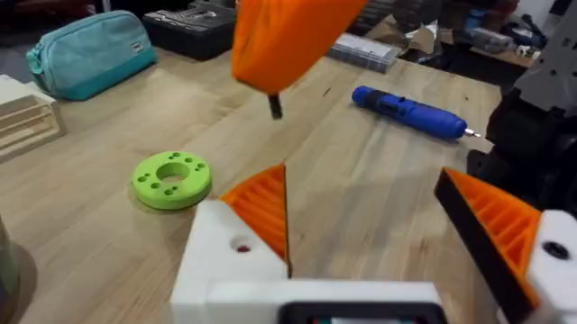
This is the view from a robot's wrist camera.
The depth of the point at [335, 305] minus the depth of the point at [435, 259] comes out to -24.5 centimetres.
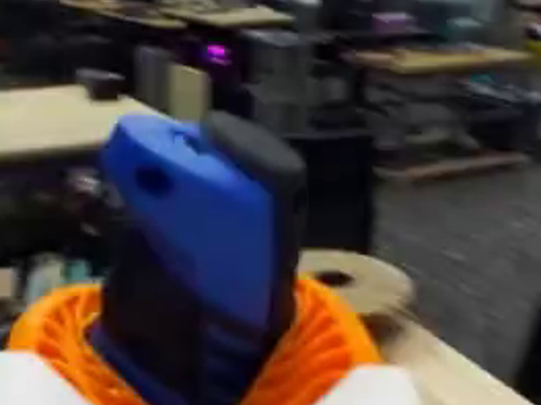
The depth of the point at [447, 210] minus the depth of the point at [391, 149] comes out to -63.1 centimetres.
